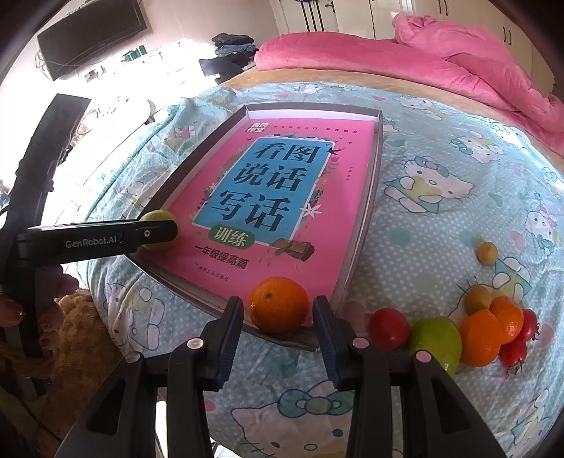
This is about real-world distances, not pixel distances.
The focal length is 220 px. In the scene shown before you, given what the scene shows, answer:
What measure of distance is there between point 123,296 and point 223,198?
164 millimetres

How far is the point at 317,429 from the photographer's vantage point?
0.106m

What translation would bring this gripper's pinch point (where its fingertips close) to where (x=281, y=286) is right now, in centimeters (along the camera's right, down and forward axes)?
(0.0, -1.2, 0.1)

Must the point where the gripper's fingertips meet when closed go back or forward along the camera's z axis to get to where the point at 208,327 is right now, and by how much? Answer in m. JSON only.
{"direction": "back", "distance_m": 0.042}

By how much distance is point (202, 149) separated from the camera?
0.872 ft

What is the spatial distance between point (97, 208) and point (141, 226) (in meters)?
0.336

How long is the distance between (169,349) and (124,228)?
115mm

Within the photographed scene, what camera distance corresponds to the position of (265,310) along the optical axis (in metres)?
0.124

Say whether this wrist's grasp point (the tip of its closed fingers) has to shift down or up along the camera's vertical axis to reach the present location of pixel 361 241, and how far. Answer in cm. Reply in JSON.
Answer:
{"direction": "up", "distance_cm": 4.0}

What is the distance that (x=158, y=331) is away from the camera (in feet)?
0.554

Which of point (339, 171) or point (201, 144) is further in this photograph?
point (201, 144)

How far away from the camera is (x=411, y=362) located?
0.211ft

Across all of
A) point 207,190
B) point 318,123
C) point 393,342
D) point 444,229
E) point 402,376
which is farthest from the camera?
point 318,123

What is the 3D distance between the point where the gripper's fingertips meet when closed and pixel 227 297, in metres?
0.056

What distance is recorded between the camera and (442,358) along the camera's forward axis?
9.3cm

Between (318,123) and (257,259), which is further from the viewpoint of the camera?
(318,123)

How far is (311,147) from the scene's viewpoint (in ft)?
0.824

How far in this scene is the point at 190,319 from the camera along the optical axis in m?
0.169

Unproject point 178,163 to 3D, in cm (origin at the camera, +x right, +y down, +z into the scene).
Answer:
(-16.3, -13.3, 30.3)

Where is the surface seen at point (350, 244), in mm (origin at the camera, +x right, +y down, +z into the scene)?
(58, -2, 169)

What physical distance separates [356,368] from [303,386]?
7.8cm

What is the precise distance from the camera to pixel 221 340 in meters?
0.080

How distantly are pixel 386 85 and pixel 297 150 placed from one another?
0.363 meters

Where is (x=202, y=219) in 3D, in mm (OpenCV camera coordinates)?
(-83, -29, 220)

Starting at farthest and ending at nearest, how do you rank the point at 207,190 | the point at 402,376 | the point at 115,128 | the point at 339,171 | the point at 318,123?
the point at 115,128 → the point at 318,123 → the point at 207,190 → the point at 339,171 → the point at 402,376

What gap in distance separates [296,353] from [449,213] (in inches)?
7.72
